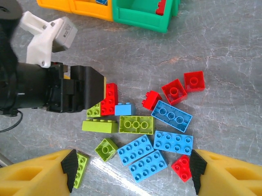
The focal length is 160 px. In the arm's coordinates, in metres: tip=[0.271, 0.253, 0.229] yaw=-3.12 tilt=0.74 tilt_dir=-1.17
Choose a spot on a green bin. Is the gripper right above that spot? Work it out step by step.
Green bin: at (139, 22)
Where the gripper would land: (169, 140)
Error right in the image ≈ -0.045 m
Error up in the image ≈ 0.227 m
Image right, in the arm's axes = (cos(yaw), sin(yaw)) = (cos(-3.12), sin(-3.12)) = (-1.000, -0.022)
Image up, in the arm's axes = (-sin(yaw), cos(yaw)) = (0.022, -1.000)
Move = error right × image right + error up × image up = -0.045 × (-1.000, -0.022) + 0.227 × (0.022, -1.000) = (0.050, -0.226) m
Goal = tip + move = (0.271, 0.253) + (0.050, -0.226) = (0.321, 0.027) m
Length of the move = √(0.050² + (-0.226)²) = 0.231 m
Lined up (within 0.02 m)? 0.231 ≥ 0.02, so no
